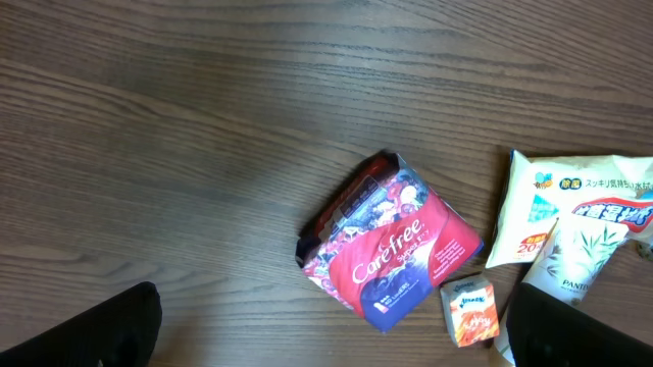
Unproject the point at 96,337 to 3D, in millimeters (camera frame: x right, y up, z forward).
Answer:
(-47, -31, 66)

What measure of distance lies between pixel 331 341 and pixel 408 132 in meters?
0.254

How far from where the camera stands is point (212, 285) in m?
0.342

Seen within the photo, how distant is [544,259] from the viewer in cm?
34.2

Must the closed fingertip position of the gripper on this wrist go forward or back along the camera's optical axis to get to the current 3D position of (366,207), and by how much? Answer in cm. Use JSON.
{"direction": "forward", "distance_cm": 17.2}

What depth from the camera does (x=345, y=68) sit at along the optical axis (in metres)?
0.284

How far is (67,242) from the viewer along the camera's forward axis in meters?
0.307

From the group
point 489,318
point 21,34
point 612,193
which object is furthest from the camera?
point 489,318

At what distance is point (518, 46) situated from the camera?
0.295 metres

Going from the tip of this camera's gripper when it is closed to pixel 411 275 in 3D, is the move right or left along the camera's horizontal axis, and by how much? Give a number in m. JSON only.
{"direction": "right", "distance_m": 0.075}

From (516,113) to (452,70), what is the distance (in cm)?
8.1

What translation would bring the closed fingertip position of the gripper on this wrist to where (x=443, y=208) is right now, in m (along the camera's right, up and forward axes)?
(0.099, 0.013, 0.187)

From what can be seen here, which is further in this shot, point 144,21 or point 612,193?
point 612,193

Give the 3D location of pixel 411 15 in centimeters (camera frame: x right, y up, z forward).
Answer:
(7.0, 14.2, 27.6)

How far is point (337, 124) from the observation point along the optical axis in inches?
11.80

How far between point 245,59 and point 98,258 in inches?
9.30

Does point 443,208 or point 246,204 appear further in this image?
point 246,204

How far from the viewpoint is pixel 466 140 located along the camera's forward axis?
1.049 feet

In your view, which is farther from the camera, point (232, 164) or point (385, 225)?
point (232, 164)

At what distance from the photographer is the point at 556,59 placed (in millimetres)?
303

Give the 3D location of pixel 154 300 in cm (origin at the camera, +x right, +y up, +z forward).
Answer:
(-4.6, -3.1, 8.7)

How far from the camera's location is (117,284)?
12.92 inches

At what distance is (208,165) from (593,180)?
14.08 inches

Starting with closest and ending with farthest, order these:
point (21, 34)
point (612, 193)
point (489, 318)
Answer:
point (21, 34), point (612, 193), point (489, 318)

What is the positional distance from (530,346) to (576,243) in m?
0.316

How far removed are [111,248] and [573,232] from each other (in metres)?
0.452

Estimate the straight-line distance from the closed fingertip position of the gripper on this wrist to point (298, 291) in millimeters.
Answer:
275
